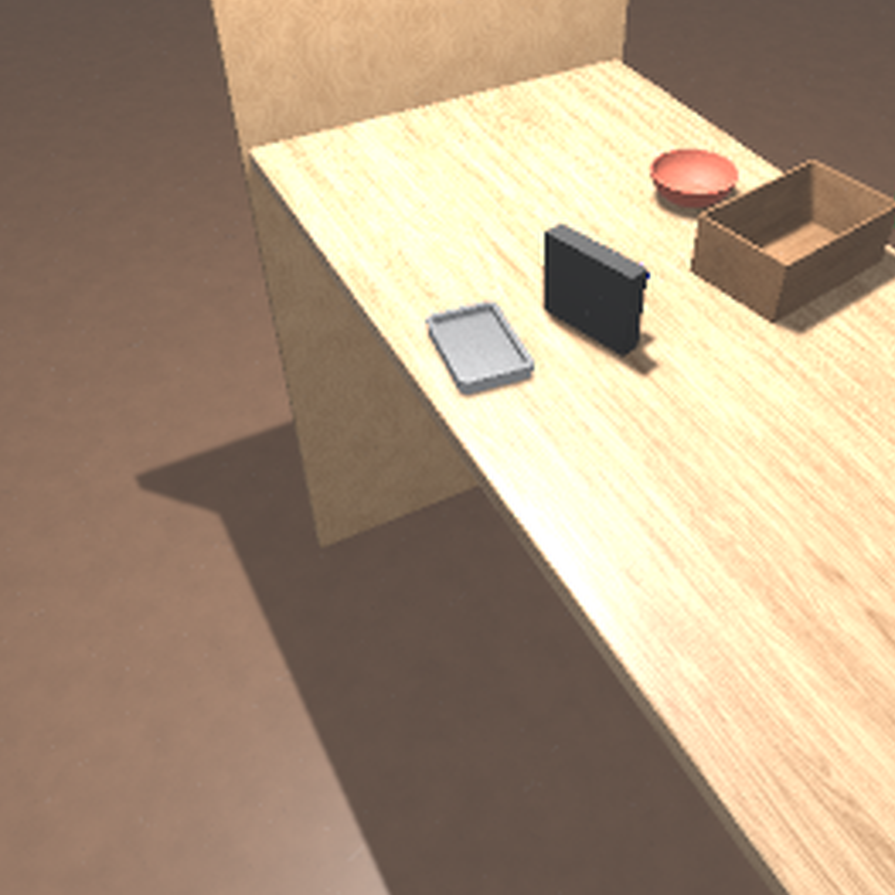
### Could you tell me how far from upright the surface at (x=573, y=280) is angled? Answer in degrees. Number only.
0

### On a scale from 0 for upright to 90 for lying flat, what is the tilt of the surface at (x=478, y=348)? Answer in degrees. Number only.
89

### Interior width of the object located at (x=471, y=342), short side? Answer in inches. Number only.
3

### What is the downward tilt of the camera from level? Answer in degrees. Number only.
45

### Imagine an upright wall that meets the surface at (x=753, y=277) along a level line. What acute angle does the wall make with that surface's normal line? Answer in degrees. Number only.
90

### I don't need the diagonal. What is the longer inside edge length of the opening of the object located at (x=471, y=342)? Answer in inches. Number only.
5

